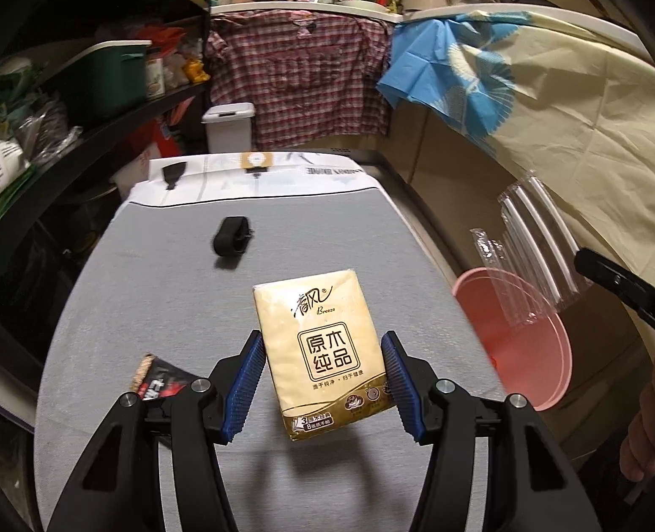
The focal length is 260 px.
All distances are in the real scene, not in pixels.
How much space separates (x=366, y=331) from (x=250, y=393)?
57 mm

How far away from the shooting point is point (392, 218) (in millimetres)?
361

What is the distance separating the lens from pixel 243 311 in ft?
0.782

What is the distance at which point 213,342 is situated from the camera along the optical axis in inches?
8.24

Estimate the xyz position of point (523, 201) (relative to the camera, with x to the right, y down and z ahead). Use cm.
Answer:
(15.1, -5.0, 15.4)

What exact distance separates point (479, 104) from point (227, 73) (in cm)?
95.4

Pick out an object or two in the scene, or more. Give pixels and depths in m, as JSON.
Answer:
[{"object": "black-and-red snack wrapper", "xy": [164, 379], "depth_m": 0.173}, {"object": "pink bucket", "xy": [536, 333], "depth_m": 0.343}, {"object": "grey board", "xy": [156, 291], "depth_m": 0.238}, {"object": "black strap", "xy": [233, 241], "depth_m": 0.266}, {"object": "beige tissue pack", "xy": [325, 354], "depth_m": 0.106}, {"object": "white lidded bin", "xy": [230, 126], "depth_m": 0.799}]

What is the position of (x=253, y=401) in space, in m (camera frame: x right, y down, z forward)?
(-0.057, 0.106, 0.178)

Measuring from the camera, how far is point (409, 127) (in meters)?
0.891

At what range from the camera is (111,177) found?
0.384 metres

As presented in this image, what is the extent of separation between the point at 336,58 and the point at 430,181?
669mm

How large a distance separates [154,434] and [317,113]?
1212 mm

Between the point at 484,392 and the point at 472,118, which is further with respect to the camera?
the point at 472,118

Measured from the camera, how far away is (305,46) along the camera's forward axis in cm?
79.0

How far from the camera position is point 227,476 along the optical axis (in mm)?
129

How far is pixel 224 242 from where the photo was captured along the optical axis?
25.9 cm

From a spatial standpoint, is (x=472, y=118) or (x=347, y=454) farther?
(x=472, y=118)
